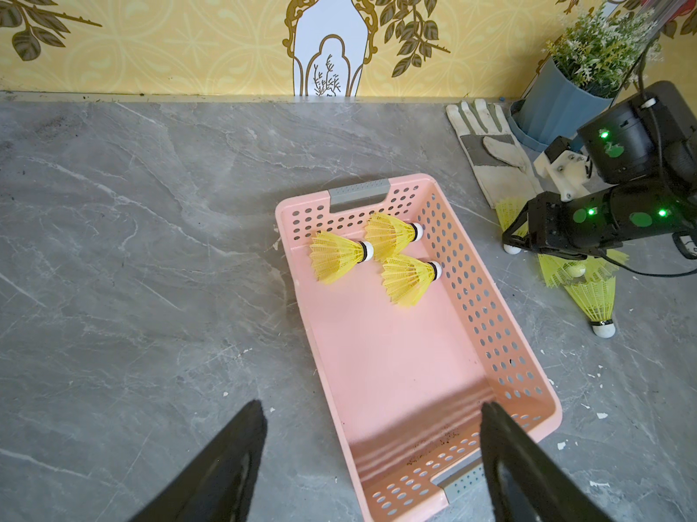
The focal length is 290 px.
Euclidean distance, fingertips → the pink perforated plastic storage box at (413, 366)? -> About 27.4 cm.
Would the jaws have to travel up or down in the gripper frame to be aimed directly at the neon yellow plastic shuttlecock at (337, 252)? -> Down.
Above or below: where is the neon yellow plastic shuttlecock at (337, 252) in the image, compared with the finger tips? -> Above.
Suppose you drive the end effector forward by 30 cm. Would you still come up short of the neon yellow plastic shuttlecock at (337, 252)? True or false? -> False.
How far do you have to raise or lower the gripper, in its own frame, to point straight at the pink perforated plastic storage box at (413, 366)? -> 18.6 cm down.
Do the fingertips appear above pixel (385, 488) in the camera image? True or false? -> True.
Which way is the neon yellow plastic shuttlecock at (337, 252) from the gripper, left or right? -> Left.
